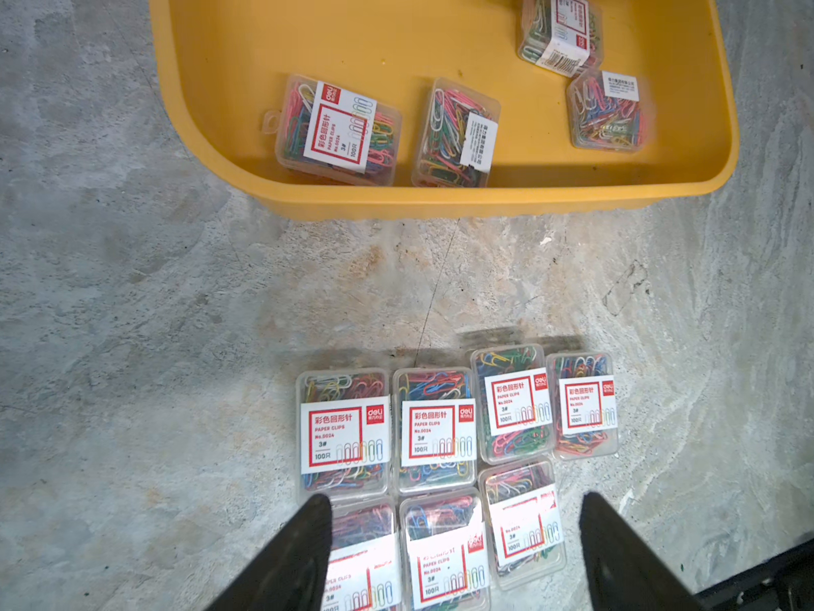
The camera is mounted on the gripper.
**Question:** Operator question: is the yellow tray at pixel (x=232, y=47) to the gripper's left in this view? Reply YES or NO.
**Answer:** YES

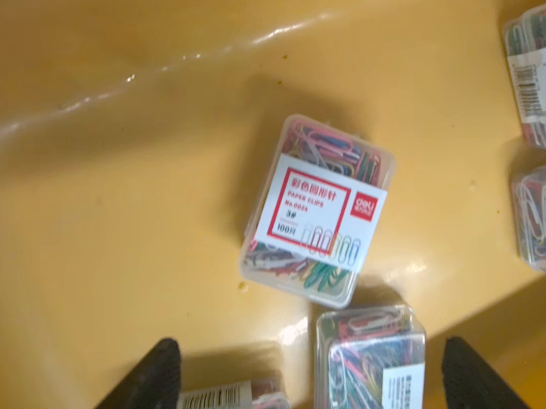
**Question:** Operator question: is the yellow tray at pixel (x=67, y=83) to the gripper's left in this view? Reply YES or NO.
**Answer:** YES

